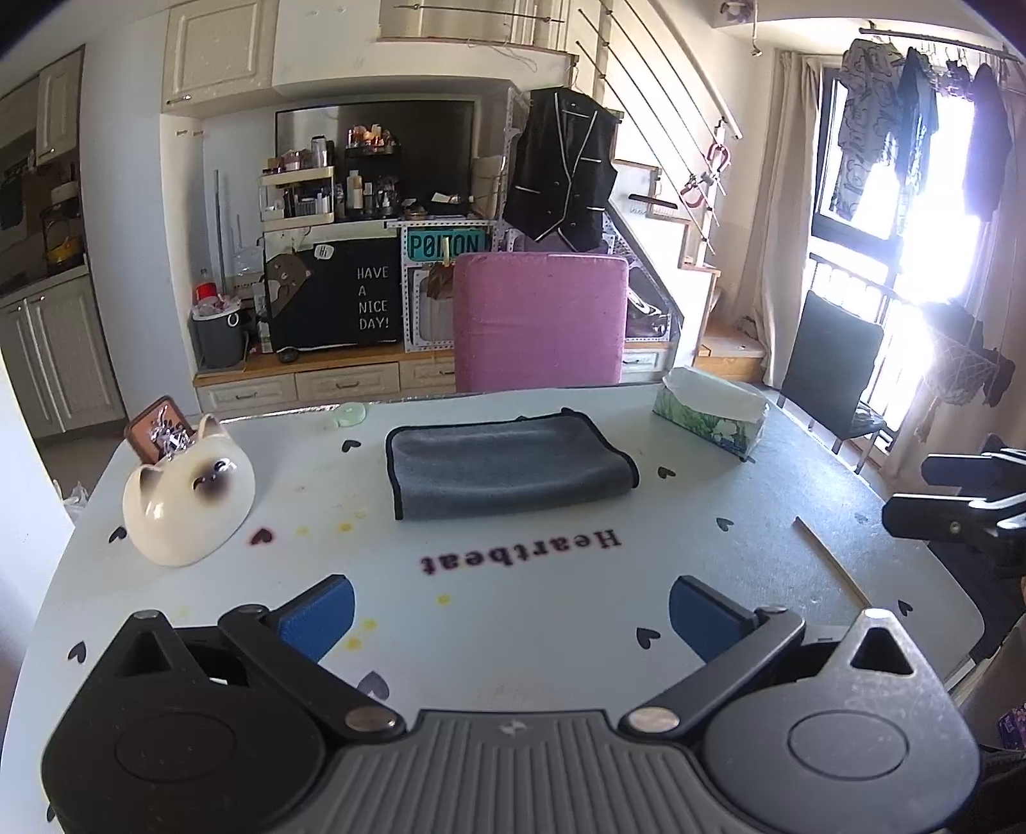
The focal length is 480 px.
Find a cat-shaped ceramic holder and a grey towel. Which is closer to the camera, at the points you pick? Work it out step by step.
Cat-shaped ceramic holder: pixel (183, 505), depth ~ 41.5 cm
Grey towel: pixel (525, 464), depth ~ 61.6 cm
Comparison: 41.5 < 61.6
Answer: cat-shaped ceramic holder
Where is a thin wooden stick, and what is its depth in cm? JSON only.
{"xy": [824, 551], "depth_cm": 52.1}
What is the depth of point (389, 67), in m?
1.30
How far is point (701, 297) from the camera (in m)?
2.32
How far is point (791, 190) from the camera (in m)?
2.21
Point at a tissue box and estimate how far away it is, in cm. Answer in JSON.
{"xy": [703, 403], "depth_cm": 69.0}
